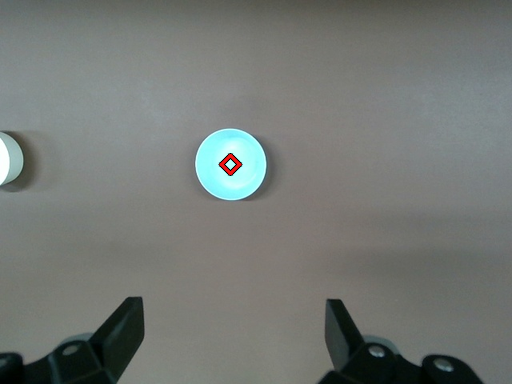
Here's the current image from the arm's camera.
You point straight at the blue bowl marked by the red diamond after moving 3.5 centimetres left and 6.5 centimetres up.
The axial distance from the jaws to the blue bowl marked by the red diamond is 39.9 centimetres.
